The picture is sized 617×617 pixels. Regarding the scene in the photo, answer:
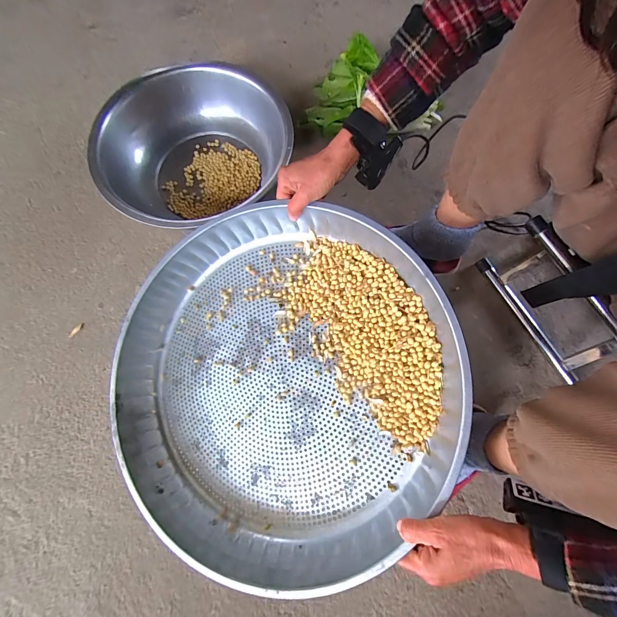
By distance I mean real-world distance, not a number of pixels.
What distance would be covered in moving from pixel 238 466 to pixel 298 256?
337mm

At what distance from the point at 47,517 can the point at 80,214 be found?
21.16 inches

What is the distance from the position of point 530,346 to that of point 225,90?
763 mm

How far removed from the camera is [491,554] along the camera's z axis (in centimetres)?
28.5

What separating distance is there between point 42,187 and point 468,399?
0.857 m

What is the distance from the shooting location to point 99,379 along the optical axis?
53.5cm

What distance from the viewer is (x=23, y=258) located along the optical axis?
1.936 feet

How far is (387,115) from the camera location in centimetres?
35.9

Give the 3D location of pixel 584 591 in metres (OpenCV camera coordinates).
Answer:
(0.219, 0.224, 0.243)

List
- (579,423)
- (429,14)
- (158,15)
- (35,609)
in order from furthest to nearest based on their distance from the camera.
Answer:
(158,15) > (35,609) > (429,14) > (579,423)

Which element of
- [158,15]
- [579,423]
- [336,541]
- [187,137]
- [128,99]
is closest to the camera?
[579,423]

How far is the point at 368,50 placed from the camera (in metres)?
0.621

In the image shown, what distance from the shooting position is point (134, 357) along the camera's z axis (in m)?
0.490

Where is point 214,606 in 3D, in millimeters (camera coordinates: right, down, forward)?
(-136, 434, 445)

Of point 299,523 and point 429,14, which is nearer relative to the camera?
point 429,14

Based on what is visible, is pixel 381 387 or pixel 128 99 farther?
pixel 128 99

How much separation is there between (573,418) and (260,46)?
0.932 m

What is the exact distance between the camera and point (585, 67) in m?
0.168

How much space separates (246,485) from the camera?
1.476 ft

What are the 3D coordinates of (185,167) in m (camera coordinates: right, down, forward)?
(-0.260, -0.299, 0.649)

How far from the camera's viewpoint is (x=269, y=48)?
2.414 ft

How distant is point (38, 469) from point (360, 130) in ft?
2.293
